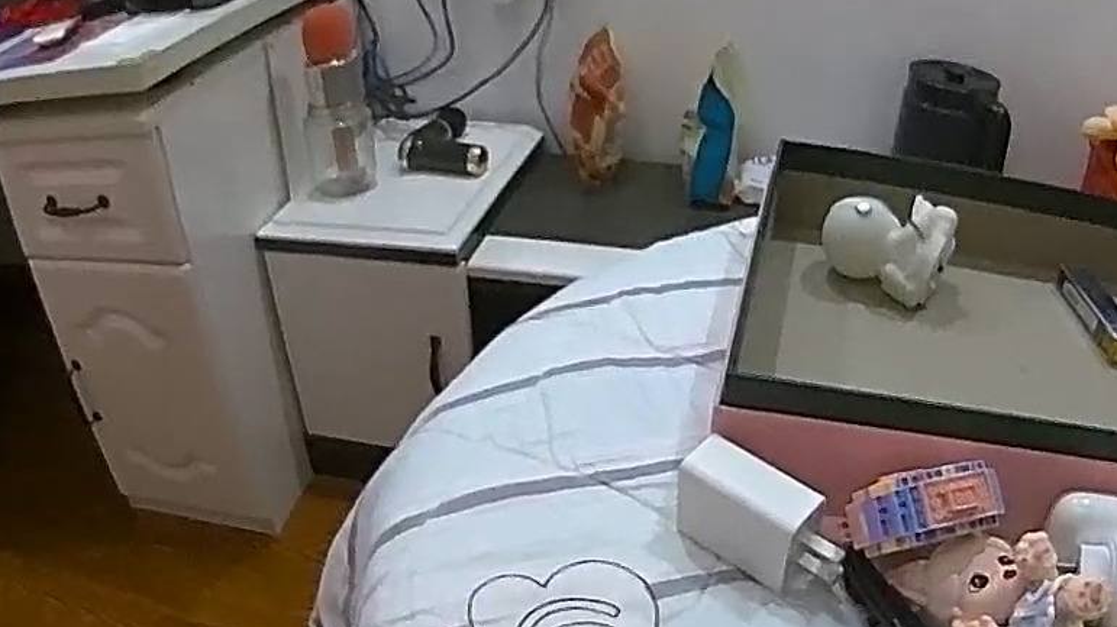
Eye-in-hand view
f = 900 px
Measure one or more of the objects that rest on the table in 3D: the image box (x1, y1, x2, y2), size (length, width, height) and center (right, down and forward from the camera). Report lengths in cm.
- white power adapter: [677, 434, 842, 592], [6.0, 2.2, 3.4], [6.9, 7.5, 30.4] cm

